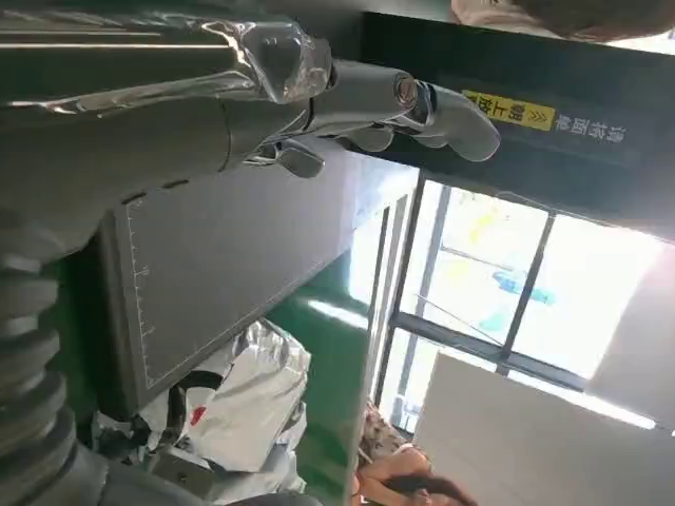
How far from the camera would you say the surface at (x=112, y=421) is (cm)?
36.7 centimeters
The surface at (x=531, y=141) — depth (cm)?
43.8 centimeters
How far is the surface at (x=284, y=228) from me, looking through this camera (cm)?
46.4 centimeters
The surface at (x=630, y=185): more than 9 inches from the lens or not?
Yes
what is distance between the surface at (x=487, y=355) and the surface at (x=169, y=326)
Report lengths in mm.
3424 millimeters
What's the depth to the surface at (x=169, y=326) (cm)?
35.0 centimeters
